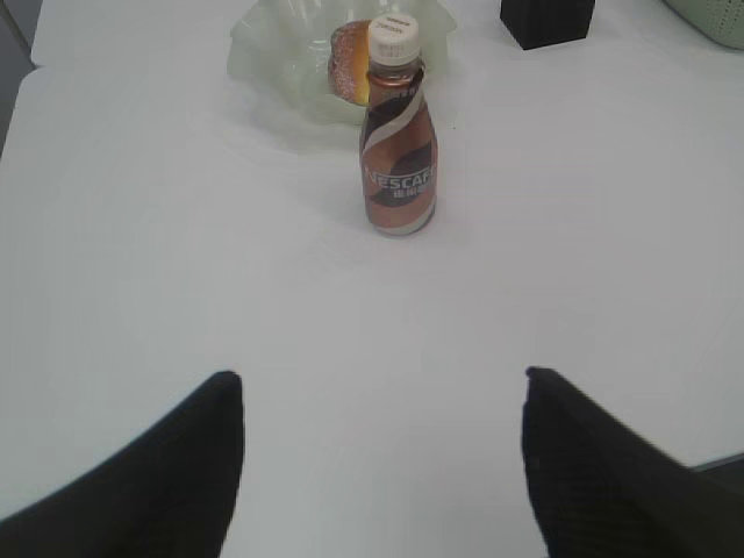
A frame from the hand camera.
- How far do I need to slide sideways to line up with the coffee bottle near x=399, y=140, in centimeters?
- 1.4 cm to the right.
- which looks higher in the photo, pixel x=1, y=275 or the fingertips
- Pixel x=1, y=275 is higher in the photo.
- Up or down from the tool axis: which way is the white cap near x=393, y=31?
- The gripper should go up.
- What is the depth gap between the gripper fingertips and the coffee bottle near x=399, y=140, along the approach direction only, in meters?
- 0.287 m forward.
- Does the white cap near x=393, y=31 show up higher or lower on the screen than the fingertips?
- In the frame, the white cap near x=393, y=31 appears higher than the fingertips.
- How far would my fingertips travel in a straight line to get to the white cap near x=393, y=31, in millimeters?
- Around 280 mm, I'd say.
